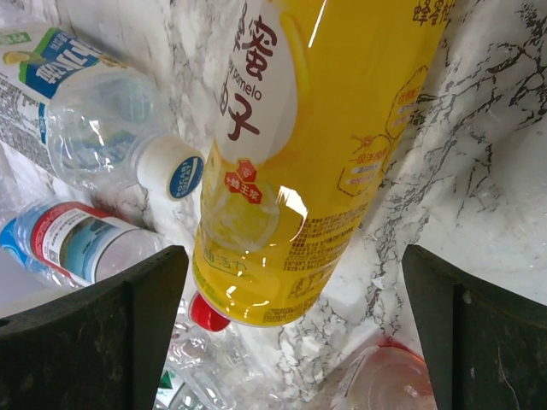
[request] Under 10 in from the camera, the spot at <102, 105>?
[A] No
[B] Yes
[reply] [B] Yes
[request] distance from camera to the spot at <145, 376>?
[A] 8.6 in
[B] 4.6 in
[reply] [B] 4.6 in
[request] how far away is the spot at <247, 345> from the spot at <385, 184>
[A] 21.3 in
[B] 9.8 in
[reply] [B] 9.8 in
